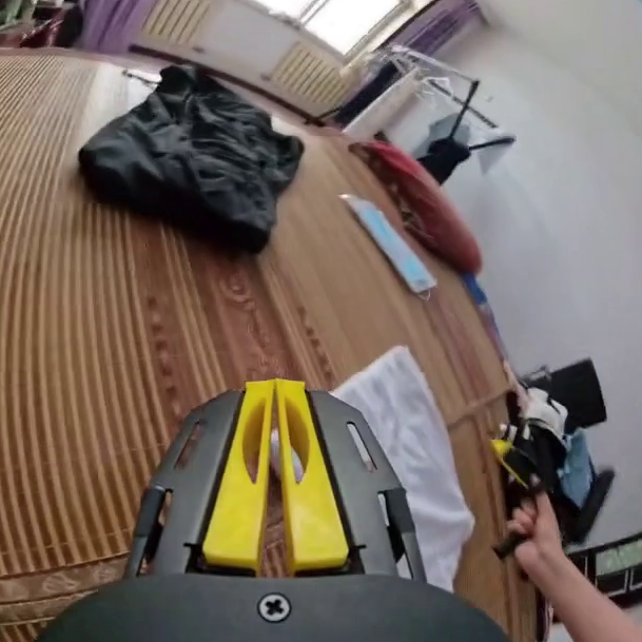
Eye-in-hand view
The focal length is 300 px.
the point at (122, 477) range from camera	17.3 cm
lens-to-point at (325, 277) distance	52.9 cm
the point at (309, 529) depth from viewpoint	6.0 cm
